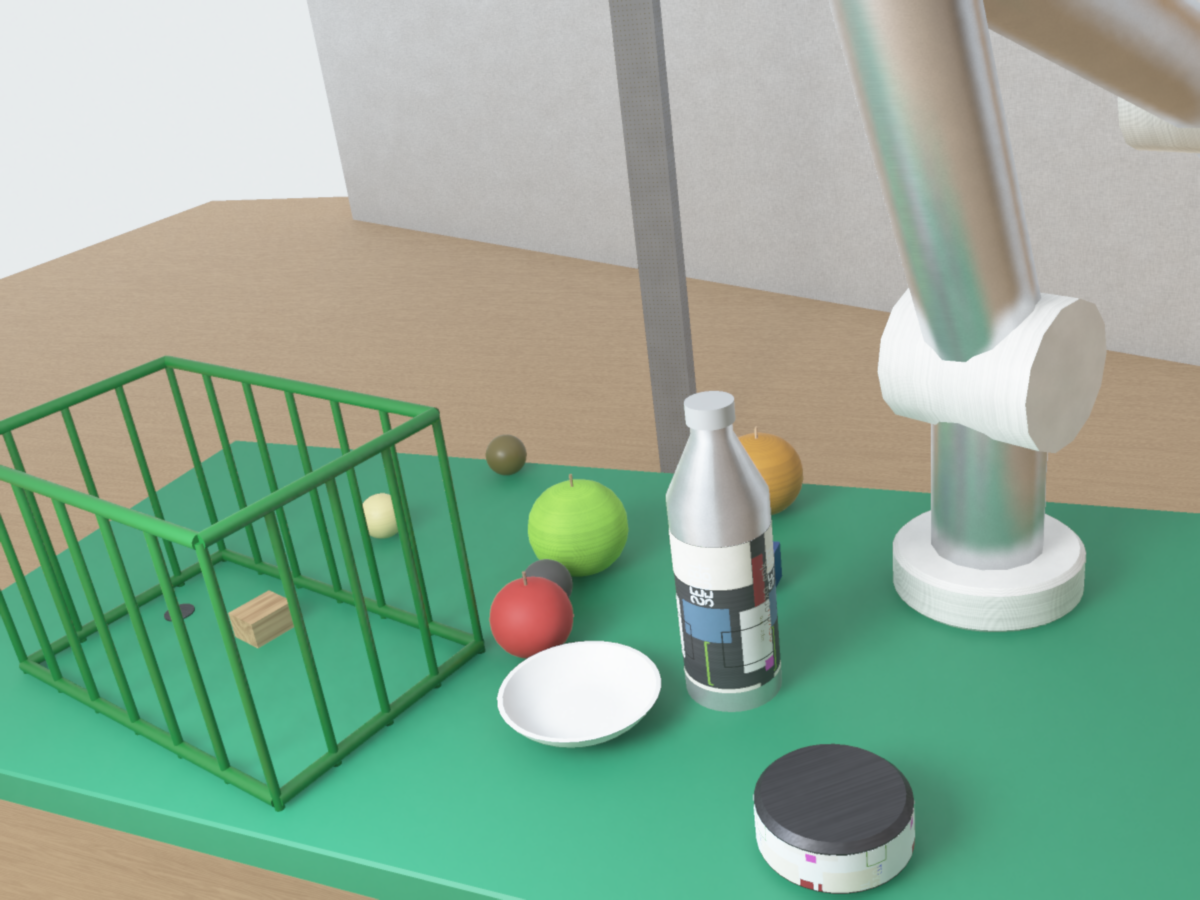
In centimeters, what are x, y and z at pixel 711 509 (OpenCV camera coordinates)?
(6.7, 3.6, 68.7)

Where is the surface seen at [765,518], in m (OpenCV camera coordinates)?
(0.101, 0.042, 0.704)

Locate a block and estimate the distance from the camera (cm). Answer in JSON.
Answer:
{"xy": [261, 619], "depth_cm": 88.3}

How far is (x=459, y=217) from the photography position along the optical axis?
16.559 feet

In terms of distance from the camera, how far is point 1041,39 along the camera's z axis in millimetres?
702

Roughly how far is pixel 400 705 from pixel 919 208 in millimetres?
462

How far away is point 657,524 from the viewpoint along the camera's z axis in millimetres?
989

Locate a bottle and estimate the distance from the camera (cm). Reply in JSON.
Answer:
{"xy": [723, 563], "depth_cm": 70.0}

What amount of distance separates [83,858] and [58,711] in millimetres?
1057

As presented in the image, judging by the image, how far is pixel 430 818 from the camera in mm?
689

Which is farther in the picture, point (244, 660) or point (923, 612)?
point (244, 660)

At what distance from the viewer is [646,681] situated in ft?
2.498

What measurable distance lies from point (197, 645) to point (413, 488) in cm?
27.9

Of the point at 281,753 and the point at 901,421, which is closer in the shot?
the point at 281,753

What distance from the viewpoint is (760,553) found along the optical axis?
2.318 feet

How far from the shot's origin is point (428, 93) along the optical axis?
16.012 feet

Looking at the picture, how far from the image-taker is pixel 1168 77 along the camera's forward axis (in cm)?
78.9

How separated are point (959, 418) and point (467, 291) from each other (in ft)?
12.030

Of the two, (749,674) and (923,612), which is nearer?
(749,674)
